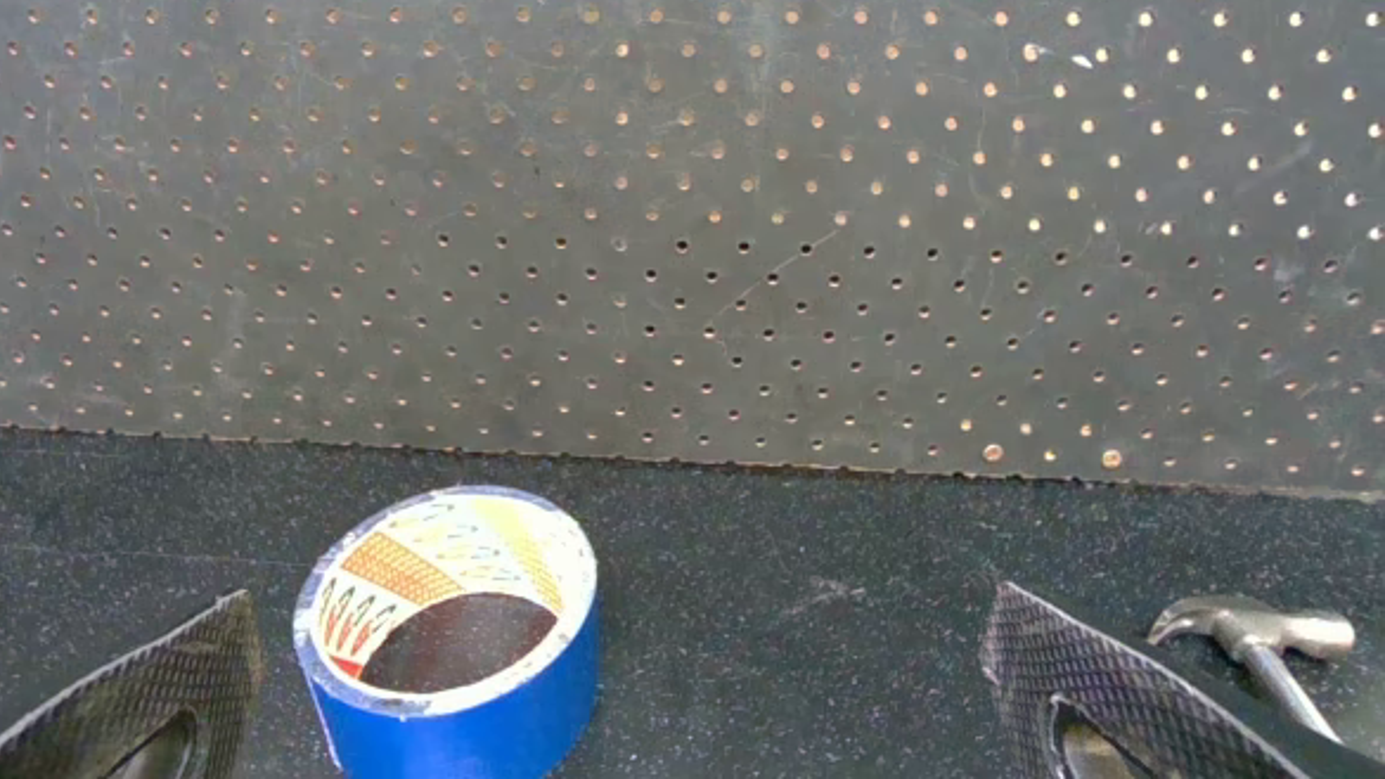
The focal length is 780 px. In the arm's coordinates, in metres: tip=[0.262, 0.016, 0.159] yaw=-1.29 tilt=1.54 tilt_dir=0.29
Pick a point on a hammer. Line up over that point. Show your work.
Hammer: at (1258, 633)
Spot straight below the gripper: below the picture
Offset right in the picture ≈ 0.208 m
Offset up in the picture ≈ 0.110 m
Picture right, in the arm's axes = (cos(yaw), sin(yaw)) = (cos(-1.29), sin(-1.29)) = (0.277, -0.961)
Picture up, in the arm's axes = (-sin(yaw), cos(yaw)) = (0.961, 0.277)
Move = offset right × picture right + offset up × picture up = 0.208 × (0.277, -0.961) + 0.110 × (0.961, 0.277) = (0.163, -0.169) m
Target = tip + move = (0.262, 0.016) + (0.163, -0.169) = (0.425, -0.153) m
Distance to move = √(0.163² + (-0.169)²) = 0.235 m
Lined up before the move (within 0.02 m)? 0.235 ≥ 0.02, so no
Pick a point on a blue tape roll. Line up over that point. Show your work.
Blue tape roll: at (451, 633)
Spot straight below the gripper: below the picture
Offset right in the picture ≈ -0.066 m
Offset up in the picture ≈ 0.120 m
Picture right, in the arm's axes = (cos(yaw), sin(yaw)) = (cos(-1.29), sin(-1.29)) = (0.277, -0.961)
Picture up, in the arm's axes = (-sin(yaw), cos(yaw)) = (0.961, 0.277)
Move = offset right × picture right + offset up × picture up = -0.066 × (0.277, -0.961) + 0.120 × (0.961, 0.277) = (0.097, 0.097) m
Target = tip + move = (0.262, 0.016) + (0.097, 0.097) = (0.359, 0.113) m
Distance to move = √(0.097² + 0.097²) = 0.137 m
Lined up before the move (within 0.02 m)? 0.137 ≥ 0.02, so no
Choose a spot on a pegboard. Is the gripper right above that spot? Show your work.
Pegboard: at (820, 209)
Spot straight below the gripper: below the picture
Offset right in the picture ≈ 0.073 m
Offset up in the picture ≈ 0.231 m
Picture right, in the arm's axes = (cos(yaw), sin(yaw)) = (cos(-1.29), sin(-1.29)) = (0.277, -0.961)
Picture up, in the arm's axes = (-sin(yaw), cos(yaw)) = (0.961, 0.277)
Move = offset right × picture right + offset up × picture up = 0.073 × (0.277, -0.961) + 0.231 × (0.961, 0.277) = (0.242, -0.006) m
Target = tip + move = (0.262, 0.016) + (0.242, -0.006) = (0.504, 0.010) m
Distance to move = √(0.242² + (-0.006)²) = 0.242 m
Lined up (within 0.02 m)? 0.242 ≥ 0.02, so no
